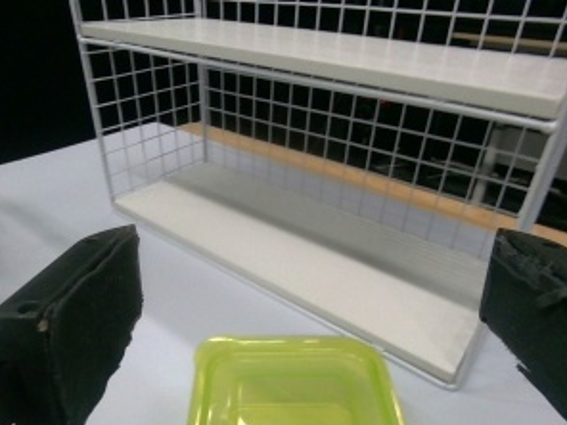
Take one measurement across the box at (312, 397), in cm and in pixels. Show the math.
Real size ≈ 11.8 cm
Endpoints: (192, 397), (397, 397)
Size in pixels = 397 - 192 = 205 px
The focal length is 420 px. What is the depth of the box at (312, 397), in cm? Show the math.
Depth = focal length * real size / size in pixels = 420 * 11.8 / 205 = 24.2 cm
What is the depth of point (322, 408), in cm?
26.0
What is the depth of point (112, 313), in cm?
7.9
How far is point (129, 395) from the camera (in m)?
0.28
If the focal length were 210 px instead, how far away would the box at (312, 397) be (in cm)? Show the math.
Depth = focal length * real size / size in pixels = 210 * 11.8 / 205 = 12.1 cm
